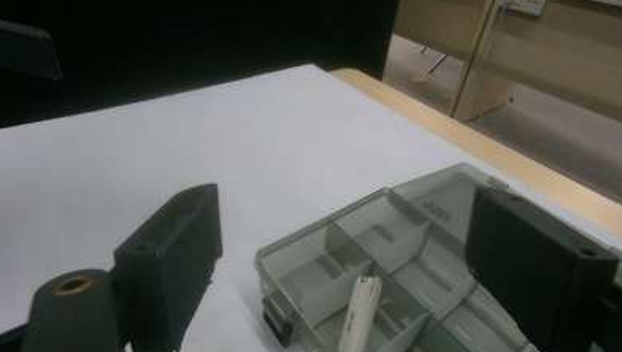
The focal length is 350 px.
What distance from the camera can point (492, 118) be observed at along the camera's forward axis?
70.63 inches

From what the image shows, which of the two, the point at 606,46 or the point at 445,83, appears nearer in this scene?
the point at 606,46

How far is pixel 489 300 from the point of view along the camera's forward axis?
0.251 meters

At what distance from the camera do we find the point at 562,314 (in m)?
0.059

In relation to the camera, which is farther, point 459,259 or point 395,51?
point 395,51

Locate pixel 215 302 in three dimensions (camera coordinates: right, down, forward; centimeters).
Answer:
(-6.8, 9.0, 24.4)

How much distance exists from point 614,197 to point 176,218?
69.49 inches

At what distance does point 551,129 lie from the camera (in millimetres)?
1734

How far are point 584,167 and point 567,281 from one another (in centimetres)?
184.5

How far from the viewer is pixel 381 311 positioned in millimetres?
243

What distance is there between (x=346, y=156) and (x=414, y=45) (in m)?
2.522

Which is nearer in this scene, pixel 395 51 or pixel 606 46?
pixel 606 46

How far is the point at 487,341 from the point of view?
0.765 ft

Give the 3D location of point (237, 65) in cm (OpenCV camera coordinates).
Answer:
(-14.4, -21.5, 67.6)

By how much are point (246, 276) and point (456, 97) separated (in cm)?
157.3

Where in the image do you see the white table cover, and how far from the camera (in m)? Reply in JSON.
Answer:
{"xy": [175, 140], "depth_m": 0.402}

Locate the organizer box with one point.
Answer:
(421,300)

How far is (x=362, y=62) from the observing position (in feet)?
3.475

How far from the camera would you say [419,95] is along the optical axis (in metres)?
1.949
